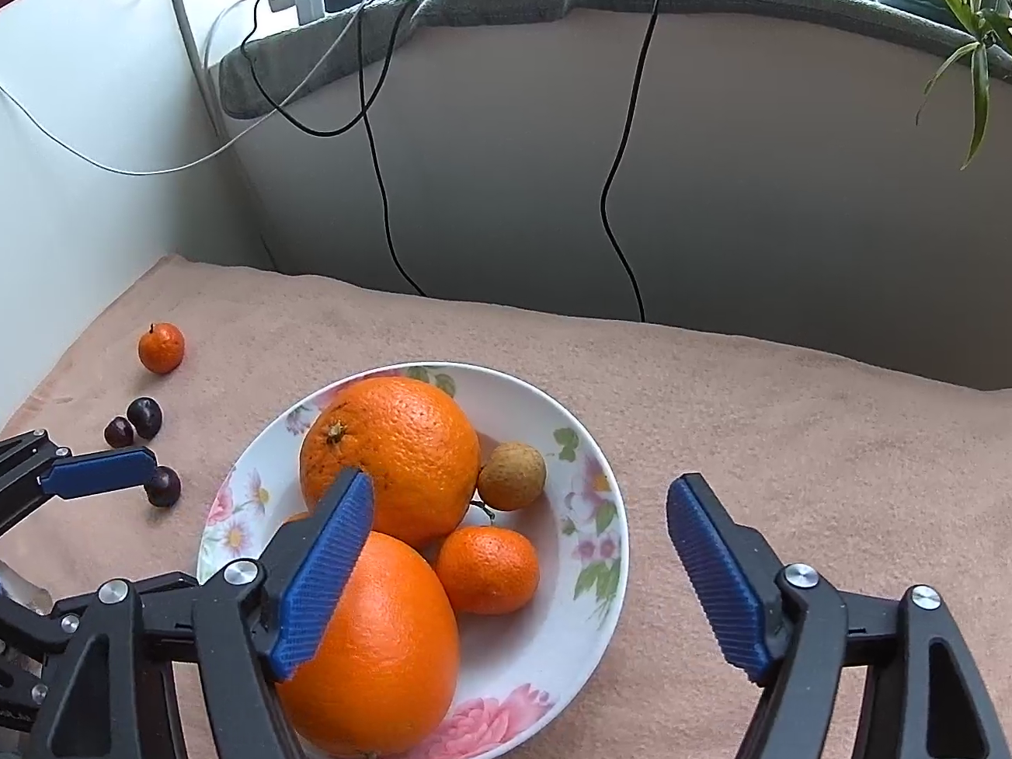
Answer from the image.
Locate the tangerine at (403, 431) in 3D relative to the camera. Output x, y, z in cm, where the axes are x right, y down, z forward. (-3.9, 2.7, 16.1)
